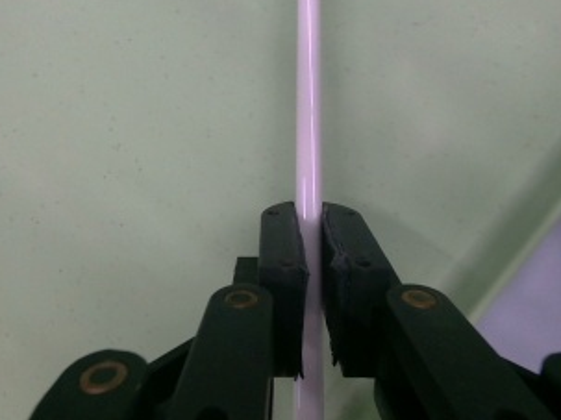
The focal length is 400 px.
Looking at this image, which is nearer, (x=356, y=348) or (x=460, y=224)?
(x=356, y=348)

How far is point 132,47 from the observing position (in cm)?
11.7

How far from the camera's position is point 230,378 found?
0.052m

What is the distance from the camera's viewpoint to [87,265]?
0.385 feet

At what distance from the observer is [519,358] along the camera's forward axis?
114 millimetres

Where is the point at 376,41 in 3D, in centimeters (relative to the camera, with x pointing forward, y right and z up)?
(11.4, 2.7, 4.8)

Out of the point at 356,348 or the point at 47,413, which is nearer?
the point at 47,413

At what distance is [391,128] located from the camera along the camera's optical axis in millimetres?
114

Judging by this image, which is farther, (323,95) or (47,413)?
(323,95)

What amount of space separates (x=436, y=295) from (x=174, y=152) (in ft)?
0.262

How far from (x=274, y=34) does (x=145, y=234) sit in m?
0.069

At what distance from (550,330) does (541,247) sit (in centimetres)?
2.4

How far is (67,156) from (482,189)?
0.393 ft

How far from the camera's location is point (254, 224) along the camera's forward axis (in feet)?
0.379

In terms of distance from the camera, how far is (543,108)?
0.369 ft

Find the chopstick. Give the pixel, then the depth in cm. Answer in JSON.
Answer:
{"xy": [308, 102], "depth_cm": 11.2}

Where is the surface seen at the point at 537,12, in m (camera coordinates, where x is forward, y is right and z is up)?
(0.113, 0.071, 0.055)

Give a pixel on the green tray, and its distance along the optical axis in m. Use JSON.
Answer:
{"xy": [65, 130], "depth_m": 0.118}

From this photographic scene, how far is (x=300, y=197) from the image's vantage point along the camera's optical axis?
100 millimetres
